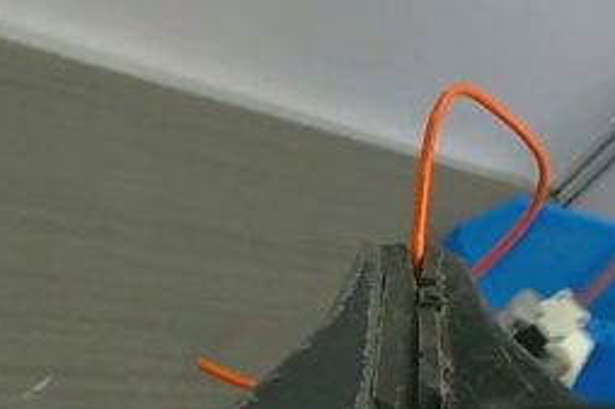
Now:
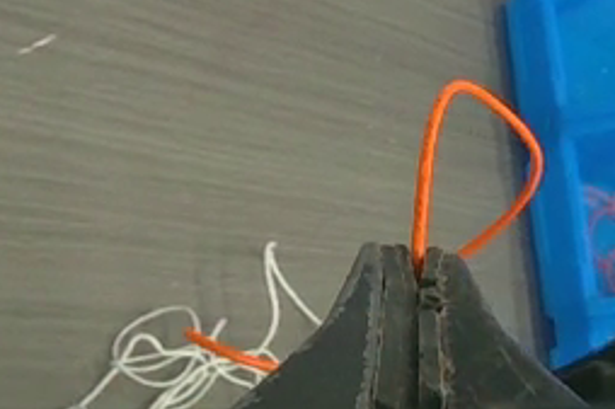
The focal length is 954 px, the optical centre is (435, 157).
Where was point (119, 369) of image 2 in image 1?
out of view
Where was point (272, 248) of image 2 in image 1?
out of view
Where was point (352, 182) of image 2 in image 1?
out of view
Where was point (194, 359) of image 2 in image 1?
out of view
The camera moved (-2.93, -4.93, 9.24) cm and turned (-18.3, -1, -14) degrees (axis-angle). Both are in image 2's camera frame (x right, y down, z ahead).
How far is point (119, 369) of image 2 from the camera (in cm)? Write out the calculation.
In image 1: out of view, so can't triangulate
Estimated depth ≈ 47.5 cm
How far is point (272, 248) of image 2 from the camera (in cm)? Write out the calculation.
In image 1: out of view, so can't triangulate
Estimated depth ≈ 56.7 cm
